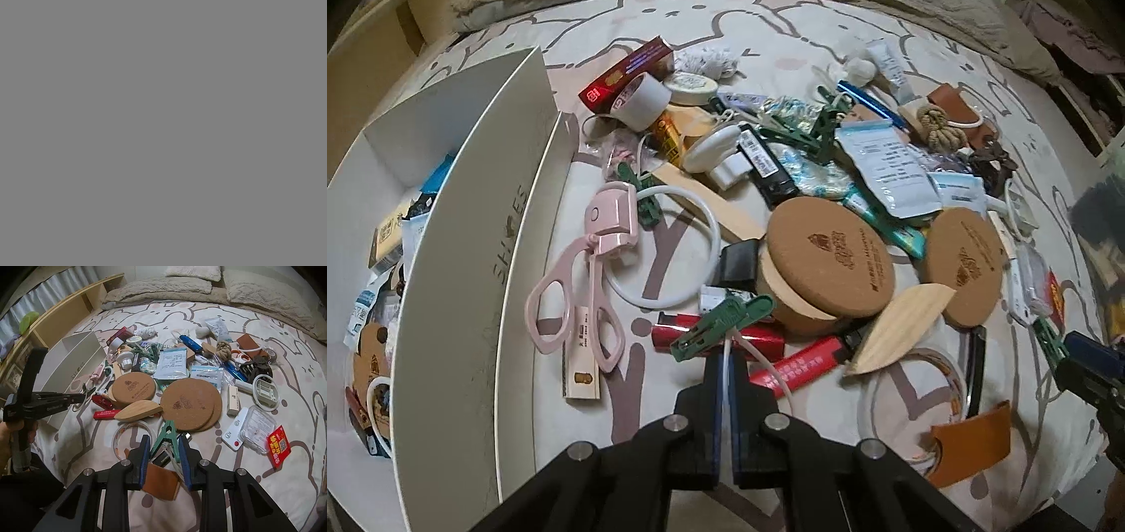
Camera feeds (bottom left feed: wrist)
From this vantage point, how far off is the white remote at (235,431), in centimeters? Approximately 19.3 centimeters
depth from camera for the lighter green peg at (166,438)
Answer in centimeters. Approximately 12.5 centimeters
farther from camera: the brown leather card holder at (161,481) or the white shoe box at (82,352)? The white shoe box
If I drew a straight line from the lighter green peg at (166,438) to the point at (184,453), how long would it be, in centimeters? Approximately 3.5 centimeters
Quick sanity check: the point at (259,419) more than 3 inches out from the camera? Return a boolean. True
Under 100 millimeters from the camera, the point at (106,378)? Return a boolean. False
